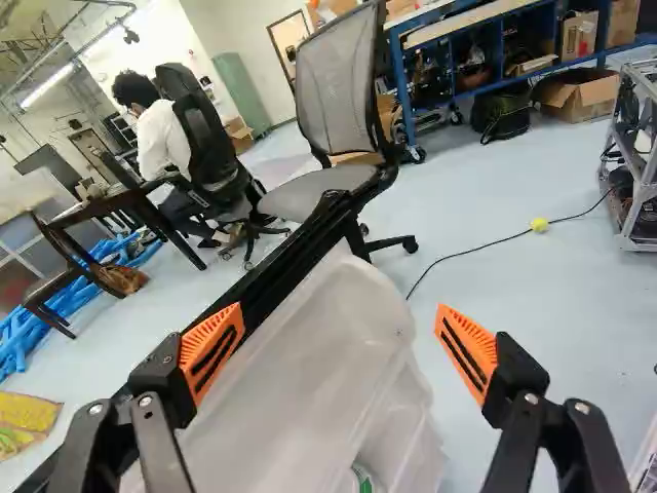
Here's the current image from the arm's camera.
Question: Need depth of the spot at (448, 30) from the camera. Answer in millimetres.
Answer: Depth: 1640 millimetres.

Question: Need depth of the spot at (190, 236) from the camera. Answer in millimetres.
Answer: Depth: 2626 millimetres.

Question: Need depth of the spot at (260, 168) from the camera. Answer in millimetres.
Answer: Depth: 4333 millimetres.

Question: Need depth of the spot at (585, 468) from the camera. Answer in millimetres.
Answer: Depth: 78 millimetres.

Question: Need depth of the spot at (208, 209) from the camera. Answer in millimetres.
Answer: Depth: 1603 millimetres.

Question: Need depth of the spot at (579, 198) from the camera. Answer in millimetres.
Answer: Depth: 1216 millimetres.

